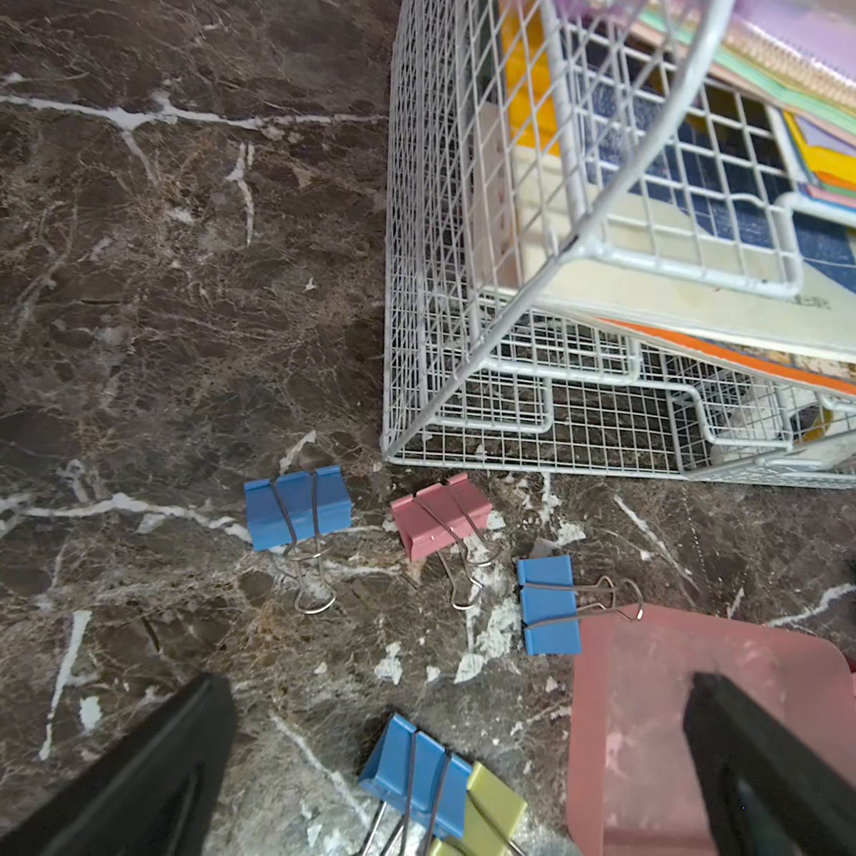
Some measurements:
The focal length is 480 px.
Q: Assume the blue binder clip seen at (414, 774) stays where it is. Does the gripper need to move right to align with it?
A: No.
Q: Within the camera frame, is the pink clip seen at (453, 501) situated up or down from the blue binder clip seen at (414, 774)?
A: Up.
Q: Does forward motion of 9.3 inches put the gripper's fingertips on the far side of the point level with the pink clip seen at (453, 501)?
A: Yes.
